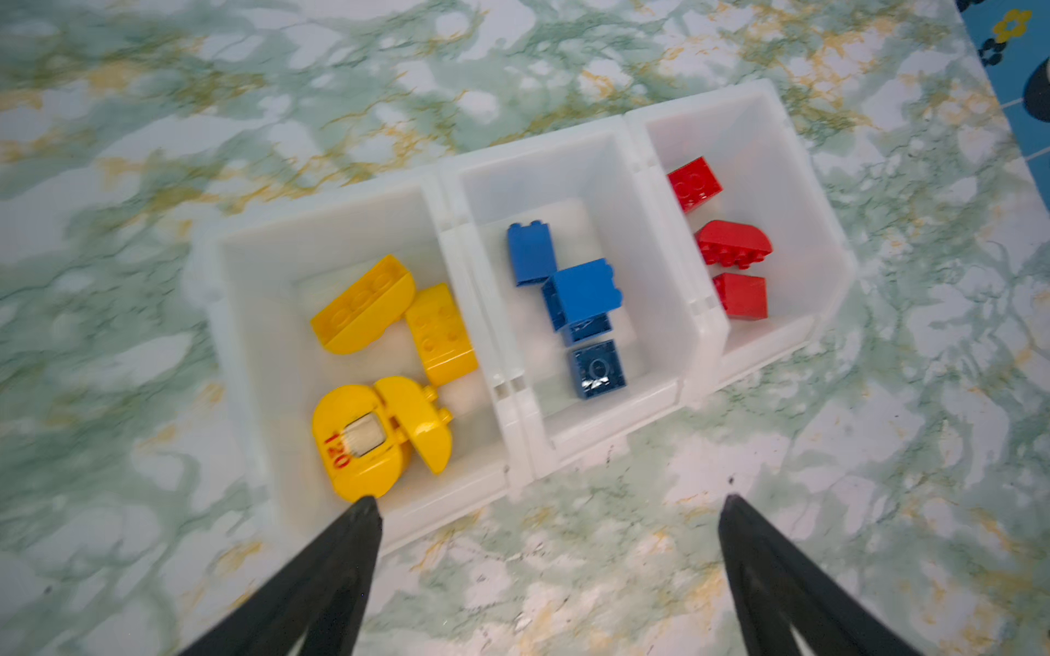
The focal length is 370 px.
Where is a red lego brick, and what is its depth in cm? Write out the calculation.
Location: (741, 290)
Edge pixels: (738, 274), (742, 318)
Size in the image = √((742 - 738)² + (318 - 274)²) = 44 px
True size ≈ 3.3 cm
Distance from the camera = focal length · true size / size in the image = 370 · 3.3 / 44 = 27.8 cm
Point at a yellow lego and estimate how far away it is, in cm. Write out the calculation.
Location: (432, 315)
Edge pixels: (423, 290), (456, 378)
Size in the image = √((456 - 423)² + (378 - 290)²) = 94 px
True size ≈ 6.0 cm
Distance from the camera = focal length · true size / size in the image = 370 · 6.0 / 94 = 23.6 cm
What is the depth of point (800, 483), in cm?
29.0
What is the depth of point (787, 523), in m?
0.281
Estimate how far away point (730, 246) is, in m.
0.276
